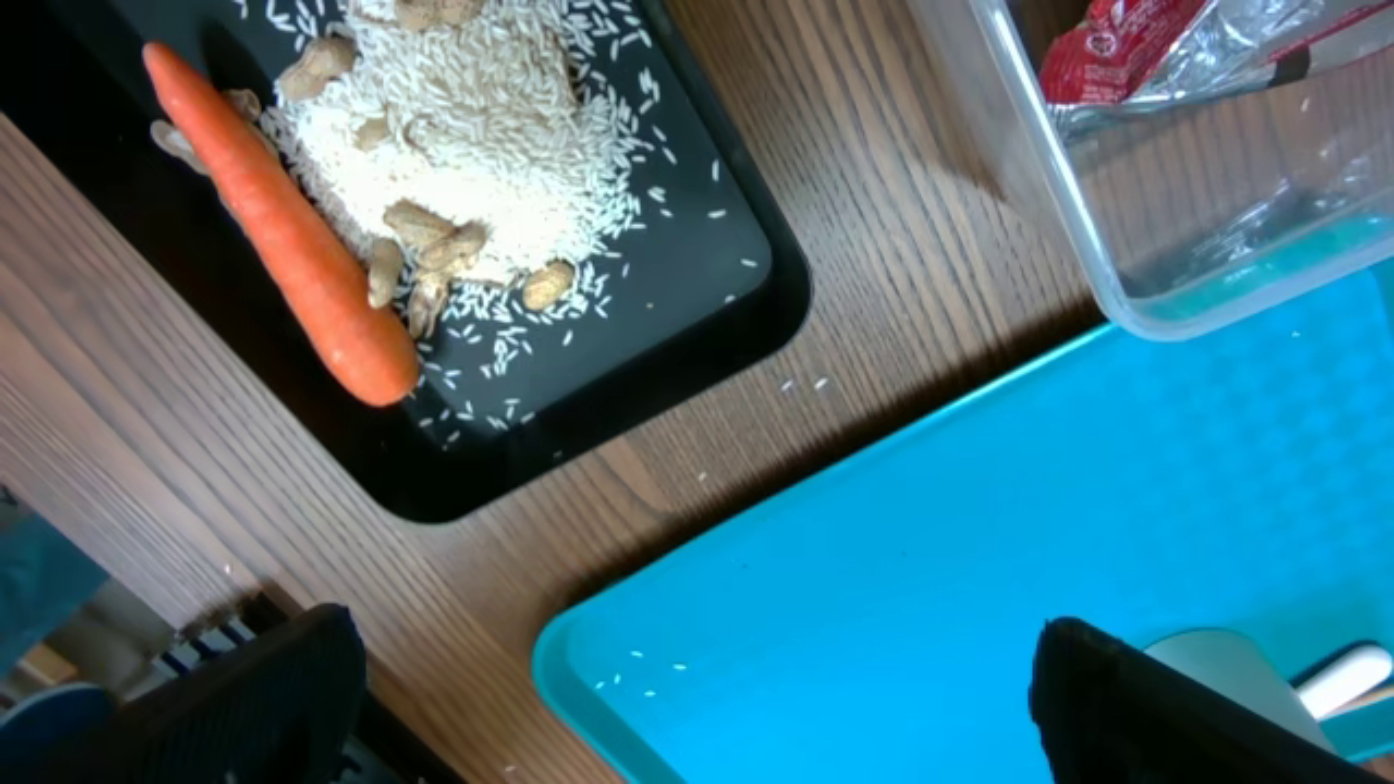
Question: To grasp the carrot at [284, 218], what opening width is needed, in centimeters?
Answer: About 2.4 centimeters

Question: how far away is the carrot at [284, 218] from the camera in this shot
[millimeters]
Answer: About 243 millimeters

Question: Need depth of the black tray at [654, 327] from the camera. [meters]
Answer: About 0.282 meters

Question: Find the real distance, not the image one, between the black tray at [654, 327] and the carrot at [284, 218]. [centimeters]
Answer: About 13.6 centimeters

